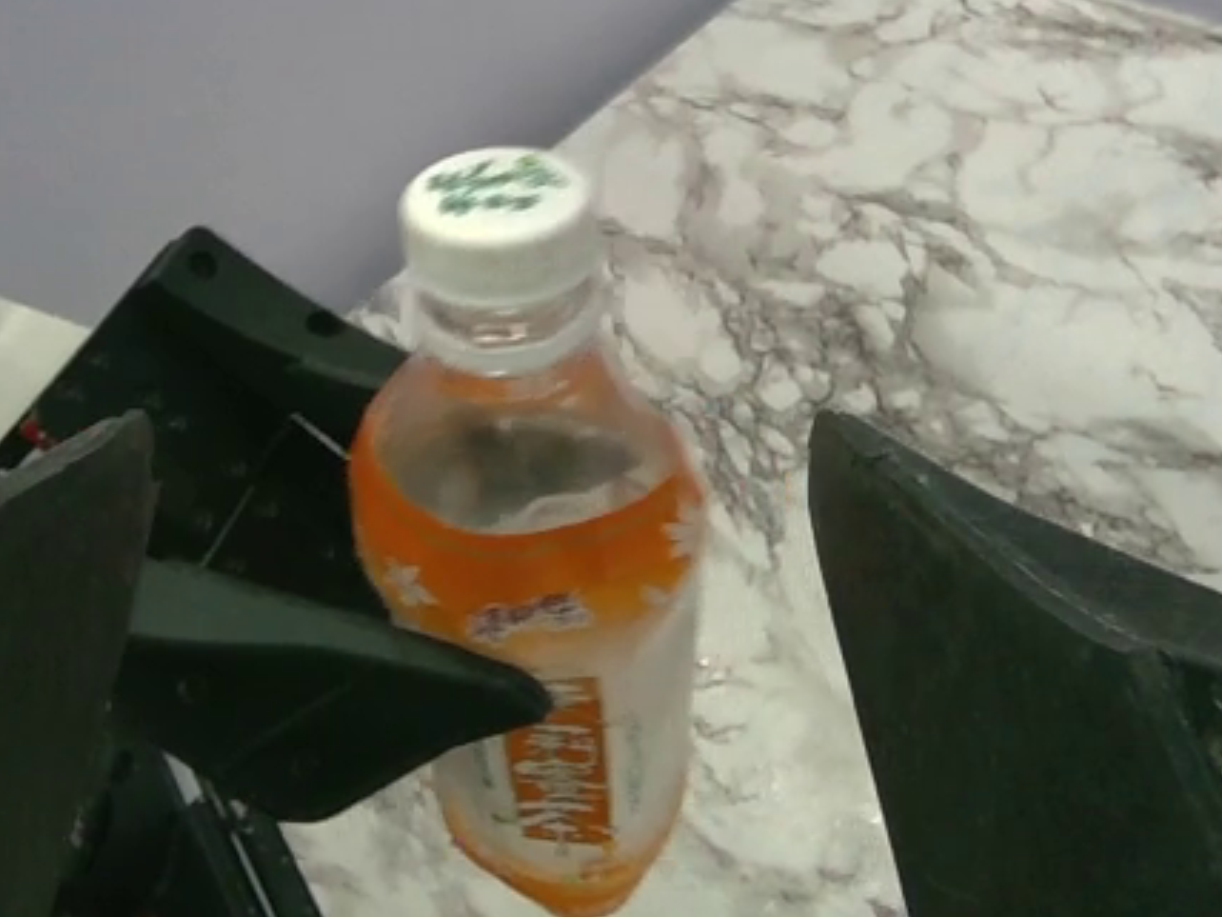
The physical width of the whitish round plastic cap comes out to 3 cm.
The whitish round plastic cap at <501, 232> and the orange label at <558, 758> are 12 cm apart.
